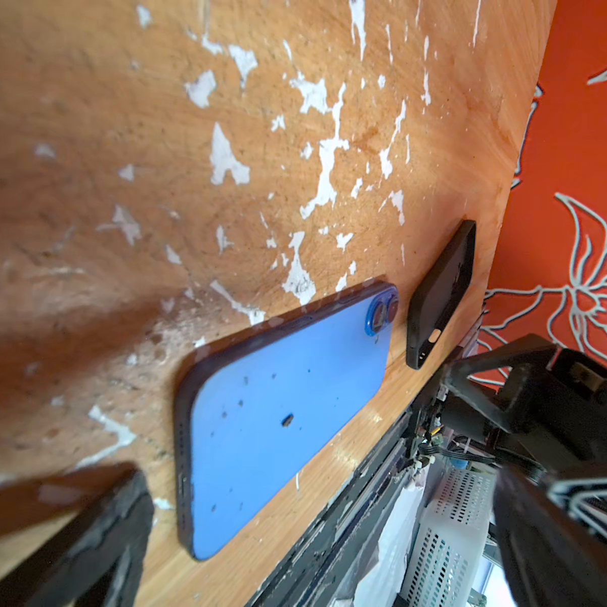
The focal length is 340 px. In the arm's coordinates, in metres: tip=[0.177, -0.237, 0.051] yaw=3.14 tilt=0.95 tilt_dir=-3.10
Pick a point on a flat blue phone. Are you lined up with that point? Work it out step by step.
Flat blue phone: at (283, 415)
Where the gripper would land if it went straight down: (230, 433)
Gap right in the image ≈ 0.026 m
Gap up in the image ≈ -0.012 m, ignoring height (the point only appears above the landing spot because of the viewpoint)
Image right, in the arm's axes = (cos(yaw), sin(yaw)) = (cos(3.14), sin(3.14)) = (-1.000, 0.002)
Image up, in the arm's axes = (-sin(yaw), cos(yaw)) = (-0.002, -1.000)
Move = gap right × image right + gap up × image up = 0.026 × (-1.000, 0.002) + (-0.012) × (-0.002, -1.000) = (-0.026, 0.012) m
New position = tip + move = (0.177, -0.237) + (-0.026, 0.012) = (0.151, -0.225) m
Distance to move = √((-0.026)² + 0.012²) = 0.029 m
Lined up (within 0.02 m)? 0.029 ≥ 0.02, so no
